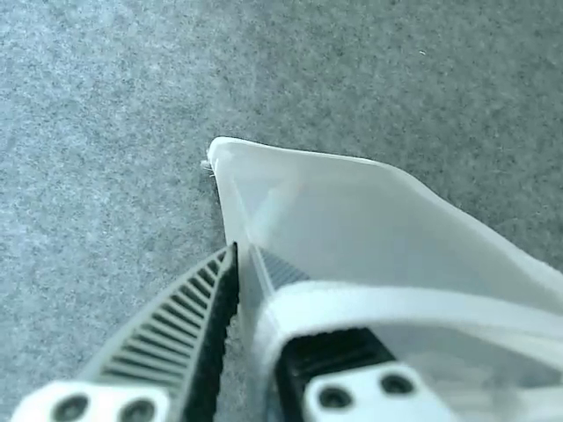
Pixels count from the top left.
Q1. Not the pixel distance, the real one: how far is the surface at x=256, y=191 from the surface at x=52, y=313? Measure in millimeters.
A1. My estimate is 148 mm.

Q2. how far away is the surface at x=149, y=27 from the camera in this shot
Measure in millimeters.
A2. The depth is 269 mm.

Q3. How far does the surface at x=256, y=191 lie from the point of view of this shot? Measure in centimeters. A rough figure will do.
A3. 24 cm from the camera.

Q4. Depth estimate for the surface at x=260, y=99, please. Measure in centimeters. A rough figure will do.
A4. It's about 27 cm away.

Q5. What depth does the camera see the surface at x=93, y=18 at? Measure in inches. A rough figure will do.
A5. 10 in, roughly.

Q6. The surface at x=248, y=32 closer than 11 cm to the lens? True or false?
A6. False.

